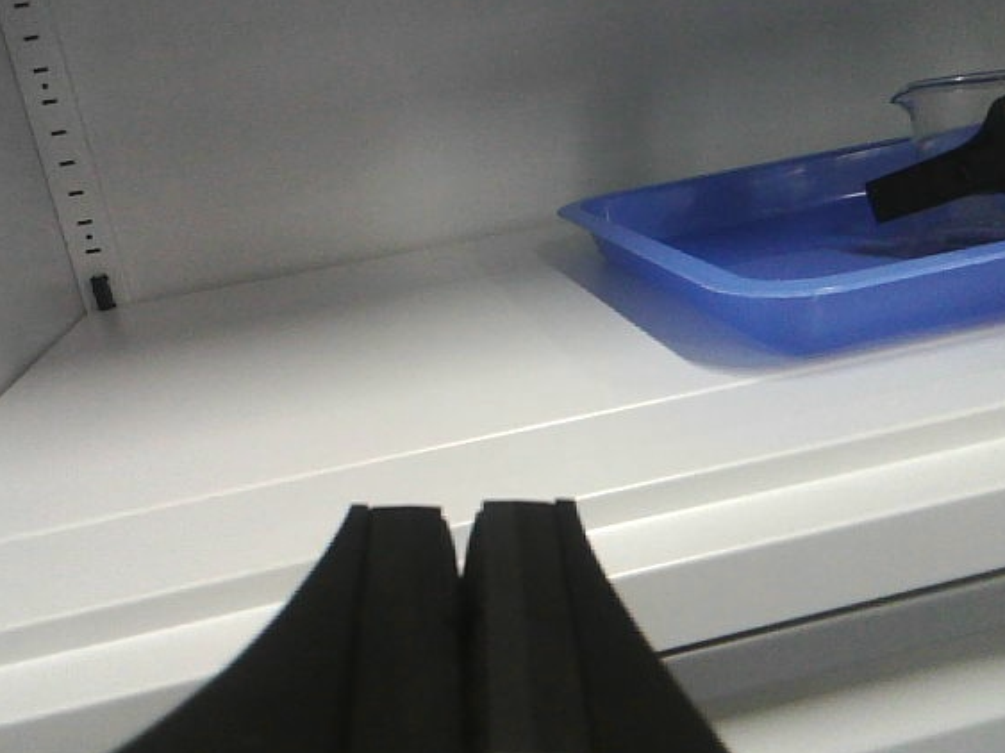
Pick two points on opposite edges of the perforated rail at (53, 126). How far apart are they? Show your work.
Real span: about 2.9 cm
Endpoints: (34, 132), (79, 120)
Span in the image = sqrt((79 - 34)^2 + (132 - 120)^2) = 47 px
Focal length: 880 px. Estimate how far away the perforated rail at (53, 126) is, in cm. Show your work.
Distance = focal length * real span / span in the image = 880 * 2.9 / 47 = 54.3 cm
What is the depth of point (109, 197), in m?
0.583
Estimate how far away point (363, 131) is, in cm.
60.0
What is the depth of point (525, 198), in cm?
63.0
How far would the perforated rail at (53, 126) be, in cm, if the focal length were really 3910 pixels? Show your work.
Distance = focal length * real span / span in the image = 3910 * 2.9 / 47 = 241.3 cm
